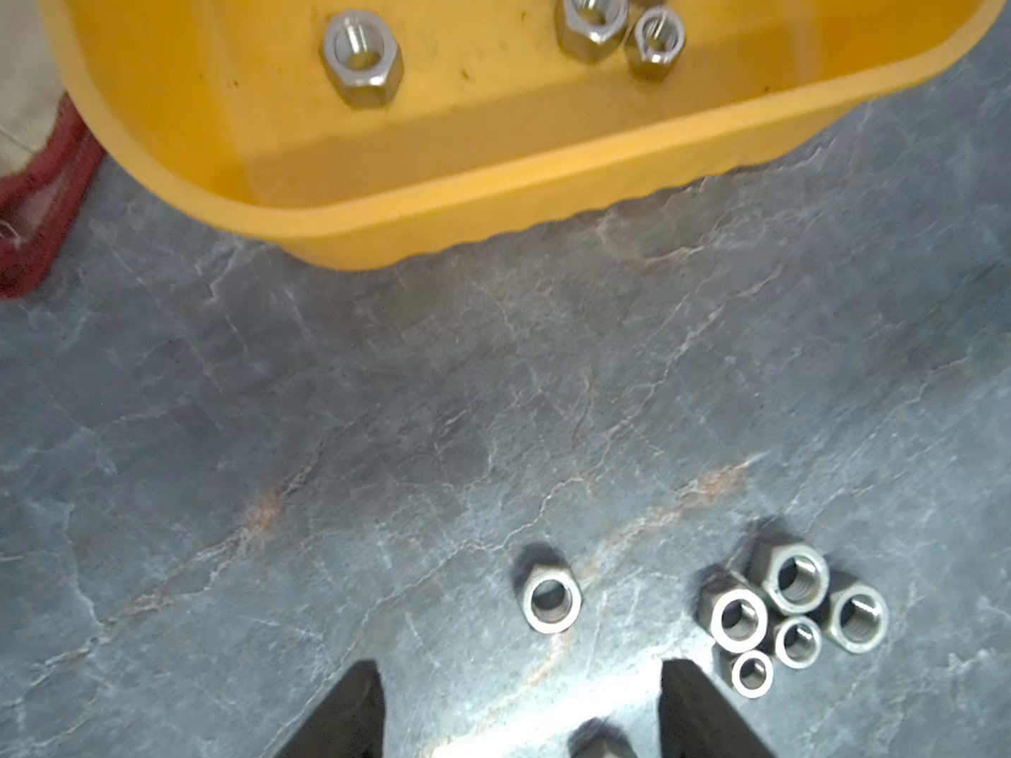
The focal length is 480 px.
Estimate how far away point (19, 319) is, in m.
0.161
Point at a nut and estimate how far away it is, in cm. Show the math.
Location: (365, 63)
Opposite edges: (328, 72), (398, 46)
Apparent span = sqrt((398 - 328)**2 + (72 - 46)**2) = 75 px
True span ~ 2.5 cm
Distance from the camera = focal length * true span / apparent span = 480 * 2.5 / 75 = 16.0 cm
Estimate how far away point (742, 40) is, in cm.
18.8
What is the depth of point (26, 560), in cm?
16.0
